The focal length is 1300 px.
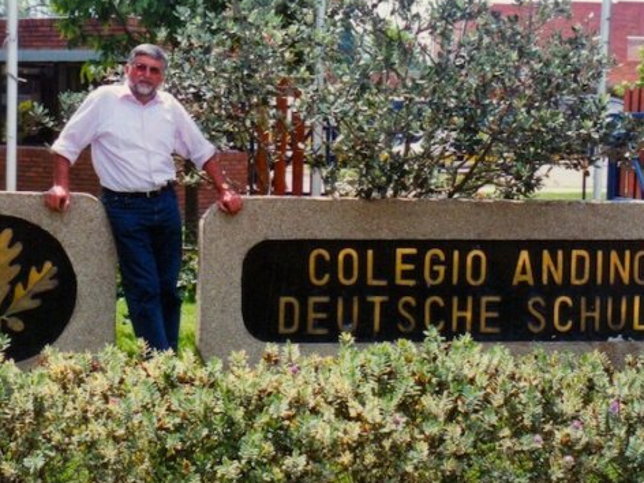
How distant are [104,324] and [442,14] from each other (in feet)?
8.13

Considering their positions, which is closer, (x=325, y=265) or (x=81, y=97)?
(x=325, y=265)

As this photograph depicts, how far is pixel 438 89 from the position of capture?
22.2 ft

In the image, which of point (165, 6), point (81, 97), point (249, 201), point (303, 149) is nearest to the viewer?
point (249, 201)

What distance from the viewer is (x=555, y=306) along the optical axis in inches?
260

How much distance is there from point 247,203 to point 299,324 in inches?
25.0

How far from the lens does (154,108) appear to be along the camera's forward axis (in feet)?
20.7

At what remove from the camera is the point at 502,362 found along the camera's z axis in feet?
16.2

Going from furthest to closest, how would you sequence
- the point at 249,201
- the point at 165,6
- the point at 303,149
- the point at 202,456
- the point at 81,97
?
1. the point at 165,6
2. the point at 81,97
3. the point at 303,149
4. the point at 249,201
5. the point at 202,456

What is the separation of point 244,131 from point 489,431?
159 inches

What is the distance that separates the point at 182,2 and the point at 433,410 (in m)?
10.1

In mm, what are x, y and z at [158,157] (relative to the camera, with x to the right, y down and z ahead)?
(-790, -407, 6279)

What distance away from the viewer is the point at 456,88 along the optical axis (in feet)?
22.3

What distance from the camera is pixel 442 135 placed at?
274 inches

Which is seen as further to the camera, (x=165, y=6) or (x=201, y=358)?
(x=165, y=6)

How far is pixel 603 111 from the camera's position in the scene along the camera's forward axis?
7.10 meters

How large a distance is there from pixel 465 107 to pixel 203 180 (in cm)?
246

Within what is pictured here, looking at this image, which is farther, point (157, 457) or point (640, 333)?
point (640, 333)

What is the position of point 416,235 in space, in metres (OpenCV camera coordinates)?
(0.47, -0.03, 6.41)

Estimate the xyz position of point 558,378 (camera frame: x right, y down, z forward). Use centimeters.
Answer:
(87, 50, 481)

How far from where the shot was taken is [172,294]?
6.59 meters

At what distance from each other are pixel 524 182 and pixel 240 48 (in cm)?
198

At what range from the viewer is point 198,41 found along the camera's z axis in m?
8.04
